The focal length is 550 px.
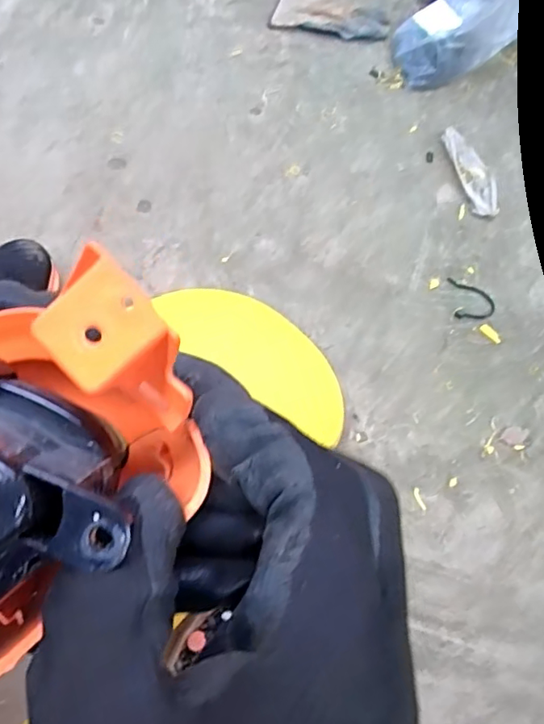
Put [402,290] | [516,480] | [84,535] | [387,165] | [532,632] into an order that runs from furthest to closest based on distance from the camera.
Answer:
1. [387,165]
2. [402,290]
3. [516,480]
4. [532,632]
5. [84,535]

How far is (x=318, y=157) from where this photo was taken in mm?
857

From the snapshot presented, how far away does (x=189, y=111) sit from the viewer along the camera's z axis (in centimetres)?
89.2

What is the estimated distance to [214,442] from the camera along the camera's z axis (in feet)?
0.468

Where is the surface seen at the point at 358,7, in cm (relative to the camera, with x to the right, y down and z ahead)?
(15.2, -62.2, 97.1)

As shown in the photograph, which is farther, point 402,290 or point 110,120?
point 110,120

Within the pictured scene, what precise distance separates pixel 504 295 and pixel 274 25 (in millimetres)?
611

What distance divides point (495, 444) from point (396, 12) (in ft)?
2.587

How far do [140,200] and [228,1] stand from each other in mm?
462

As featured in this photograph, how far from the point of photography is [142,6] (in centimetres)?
98.0

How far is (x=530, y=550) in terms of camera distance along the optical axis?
65.4 cm

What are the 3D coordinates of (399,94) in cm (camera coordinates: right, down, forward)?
(21.2, -44.7, 92.5)

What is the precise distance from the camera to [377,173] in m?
0.861

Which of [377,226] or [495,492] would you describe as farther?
[377,226]

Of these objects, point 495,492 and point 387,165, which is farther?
point 387,165

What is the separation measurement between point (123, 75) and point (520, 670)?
101.2 centimetres

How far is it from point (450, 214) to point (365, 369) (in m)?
0.291

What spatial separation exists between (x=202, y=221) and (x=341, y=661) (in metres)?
0.777

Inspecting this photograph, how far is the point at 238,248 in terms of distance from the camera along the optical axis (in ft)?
2.627

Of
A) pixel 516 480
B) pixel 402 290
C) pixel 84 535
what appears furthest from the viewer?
pixel 402 290

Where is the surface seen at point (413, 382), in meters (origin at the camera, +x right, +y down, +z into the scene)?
(0.186, 0.027, 0.727)

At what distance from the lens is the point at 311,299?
0.776m

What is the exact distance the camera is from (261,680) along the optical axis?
0.101 metres
